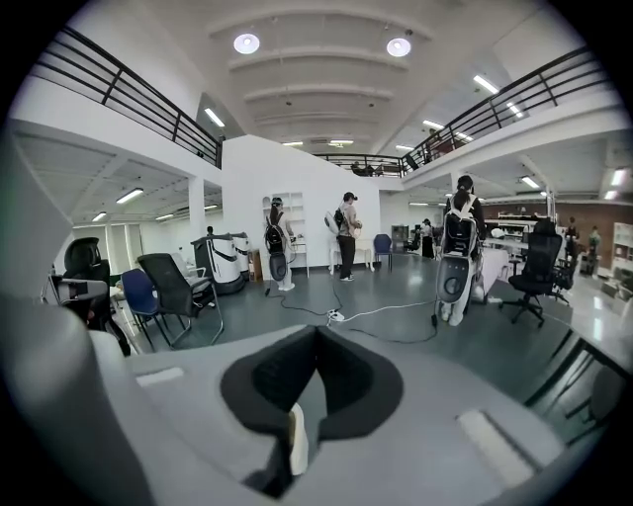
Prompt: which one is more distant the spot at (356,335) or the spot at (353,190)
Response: spot at (353,190)

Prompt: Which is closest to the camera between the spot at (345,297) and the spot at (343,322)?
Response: spot at (343,322)

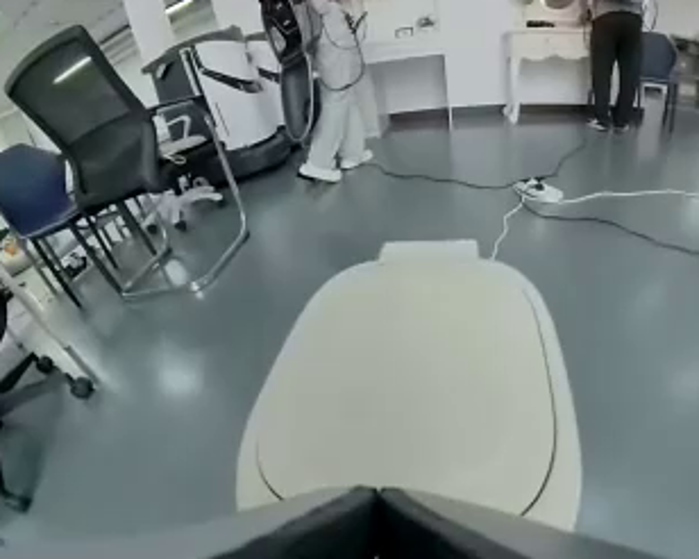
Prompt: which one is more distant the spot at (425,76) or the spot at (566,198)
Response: spot at (425,76)

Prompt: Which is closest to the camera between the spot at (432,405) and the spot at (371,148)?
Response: spot at (432,405)

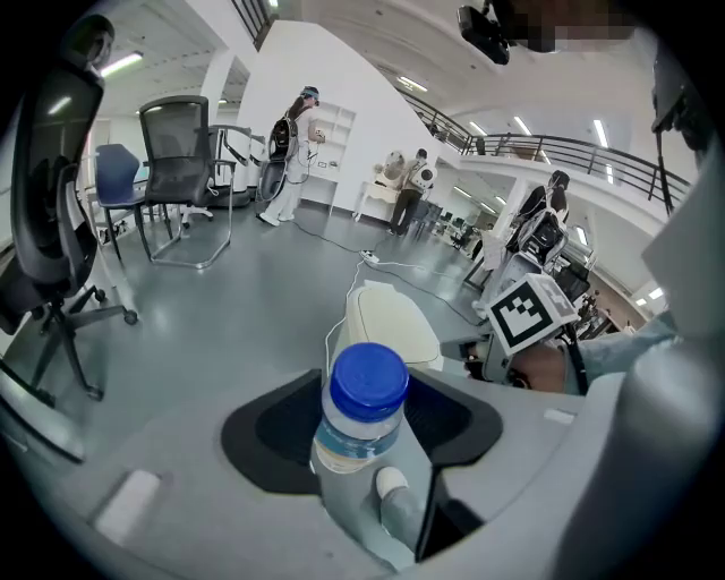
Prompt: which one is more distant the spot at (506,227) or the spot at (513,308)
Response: spot at (506,227)

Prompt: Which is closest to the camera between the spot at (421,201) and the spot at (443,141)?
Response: spot at (421,201)

